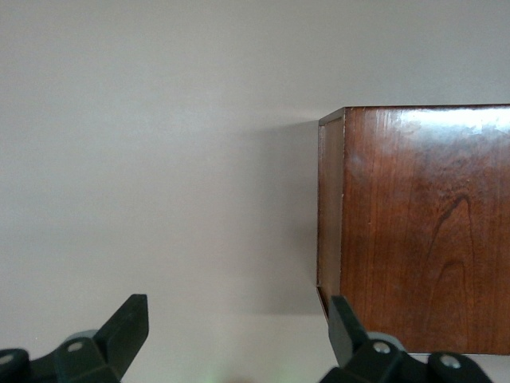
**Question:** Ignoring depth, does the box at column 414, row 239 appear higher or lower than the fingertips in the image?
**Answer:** higher

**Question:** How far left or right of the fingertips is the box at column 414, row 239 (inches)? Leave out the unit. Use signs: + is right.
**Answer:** 8.7

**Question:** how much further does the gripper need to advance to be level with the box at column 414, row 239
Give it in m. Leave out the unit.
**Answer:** 0.245

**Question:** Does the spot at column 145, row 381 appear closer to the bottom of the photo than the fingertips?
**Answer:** yes

